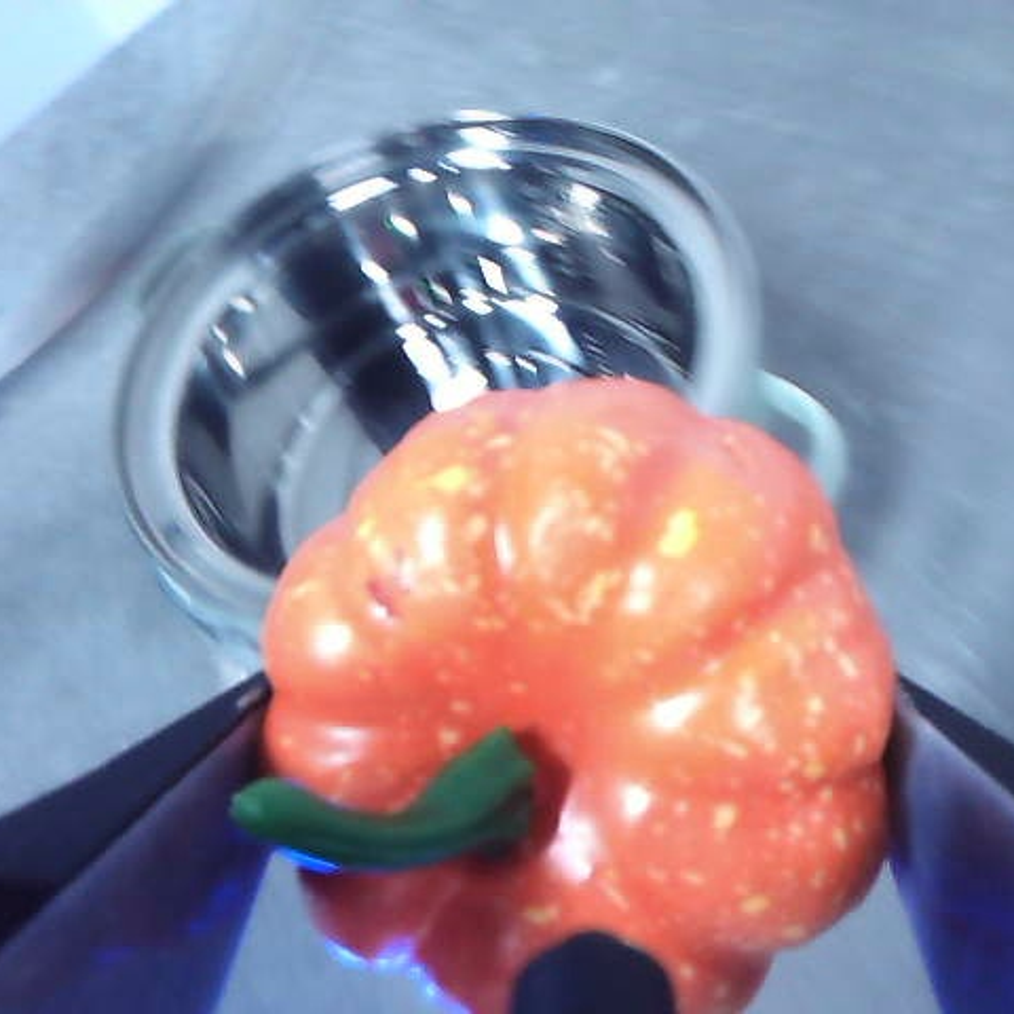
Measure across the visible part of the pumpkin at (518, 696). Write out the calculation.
Actual size: about 6.4 cm
Endpoints: (273, 696), (890, 696)
Size in the image = 890 - 273 = 617 px
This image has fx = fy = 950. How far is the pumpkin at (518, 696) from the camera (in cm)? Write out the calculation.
Distance from the camera = focal length * actual size / size in the image = 950 * 6.4 / 617 = 9.9 cm
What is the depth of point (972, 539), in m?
0.409
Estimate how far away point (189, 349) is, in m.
0.396
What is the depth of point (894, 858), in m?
0.101
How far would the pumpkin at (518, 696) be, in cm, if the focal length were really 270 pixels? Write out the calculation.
Distance from the camera = focal length * actual size / size in the image = 270 * 6.4 / 617 = 2.8 cm
